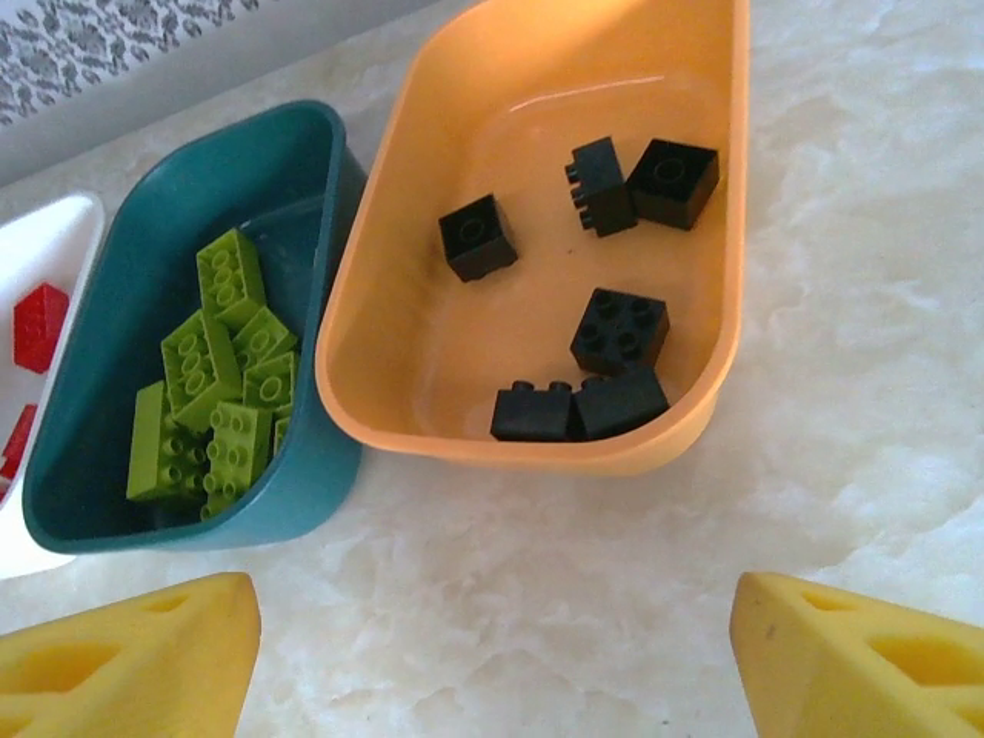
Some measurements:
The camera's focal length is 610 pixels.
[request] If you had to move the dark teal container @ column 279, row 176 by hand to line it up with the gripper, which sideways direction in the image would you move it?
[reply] right
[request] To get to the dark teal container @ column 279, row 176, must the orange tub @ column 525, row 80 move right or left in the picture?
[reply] left
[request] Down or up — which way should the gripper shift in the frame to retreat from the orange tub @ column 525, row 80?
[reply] down
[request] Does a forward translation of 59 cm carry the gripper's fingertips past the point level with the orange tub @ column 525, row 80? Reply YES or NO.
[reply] YES
